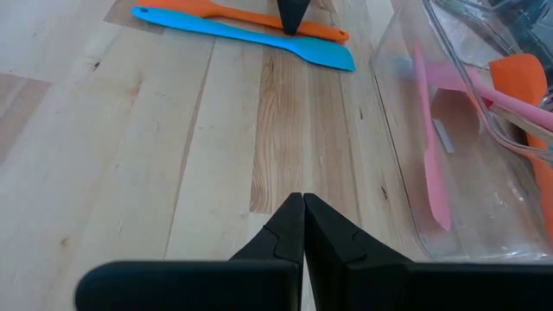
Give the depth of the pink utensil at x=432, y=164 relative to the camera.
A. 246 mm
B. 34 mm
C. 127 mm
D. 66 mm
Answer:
A
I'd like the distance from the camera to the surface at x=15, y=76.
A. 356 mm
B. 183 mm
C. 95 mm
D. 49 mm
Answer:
B
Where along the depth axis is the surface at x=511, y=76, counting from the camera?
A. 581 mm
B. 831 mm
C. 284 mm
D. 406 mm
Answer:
C
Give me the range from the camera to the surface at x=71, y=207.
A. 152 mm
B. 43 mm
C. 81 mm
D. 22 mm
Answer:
A
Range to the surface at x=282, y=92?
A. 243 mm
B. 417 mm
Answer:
A
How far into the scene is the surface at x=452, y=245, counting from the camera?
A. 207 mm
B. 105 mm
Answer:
A
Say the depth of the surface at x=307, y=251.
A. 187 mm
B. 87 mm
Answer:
B
